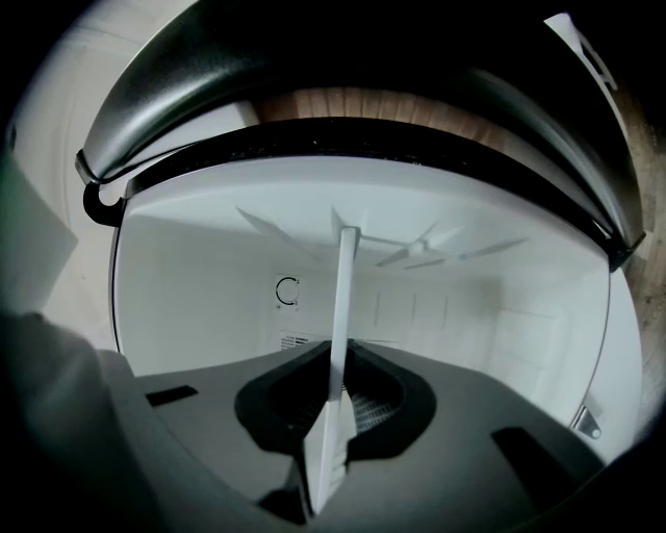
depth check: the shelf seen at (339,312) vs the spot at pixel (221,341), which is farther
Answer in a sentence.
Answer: Depth comparison of the shelf seen at (339,312) and the spot at pixel (221,341): the farther is the spot at pixel (221,341).
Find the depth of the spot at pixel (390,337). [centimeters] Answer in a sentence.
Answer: The distance between the lens and the spot at pixel (390,337) is 23.1 centimeters.
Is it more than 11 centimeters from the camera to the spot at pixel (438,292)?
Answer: yes
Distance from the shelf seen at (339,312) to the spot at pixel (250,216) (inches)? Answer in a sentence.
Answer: The spot at pixel (250,216) and the shelf seen at (339,312) are 2.8 inches apart.
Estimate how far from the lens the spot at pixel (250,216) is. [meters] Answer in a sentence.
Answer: The camera is separated from the spot at pixel (250,216) by 0.076 meters.
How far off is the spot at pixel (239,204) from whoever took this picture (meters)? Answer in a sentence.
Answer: The camera sees the spot at pixel (239,204) at a depth of 0.066 meters.
